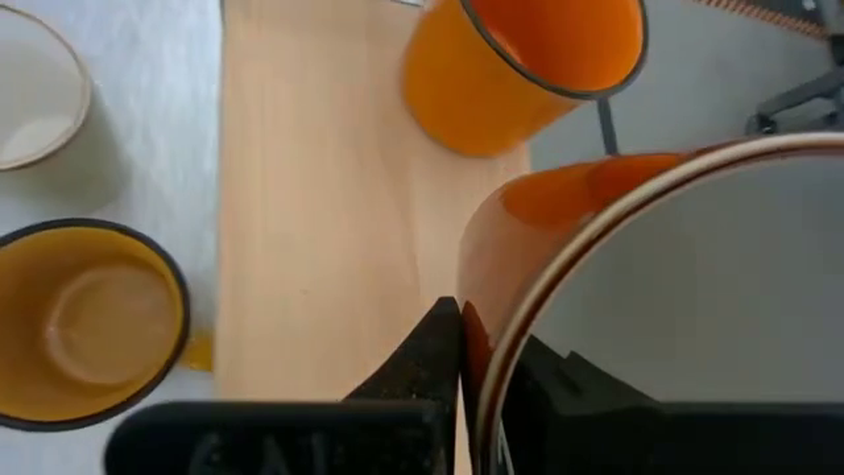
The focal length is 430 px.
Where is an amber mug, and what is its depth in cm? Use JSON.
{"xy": [508, 60], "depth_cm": 18.0}
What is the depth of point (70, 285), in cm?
28.5
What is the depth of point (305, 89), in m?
0.243
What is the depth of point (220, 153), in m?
0.220
